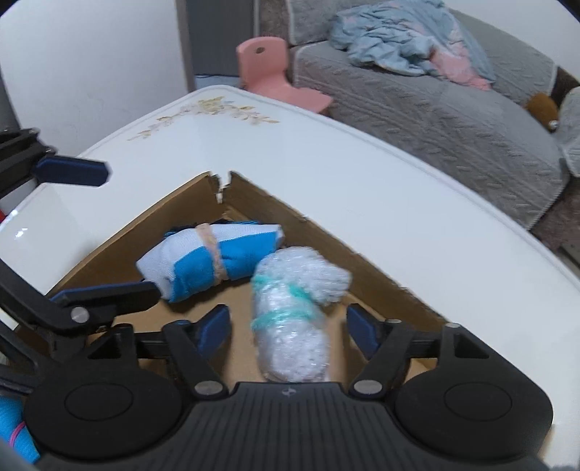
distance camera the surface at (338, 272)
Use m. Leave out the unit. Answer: 0.15
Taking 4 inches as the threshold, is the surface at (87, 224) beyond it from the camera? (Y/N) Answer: Y.
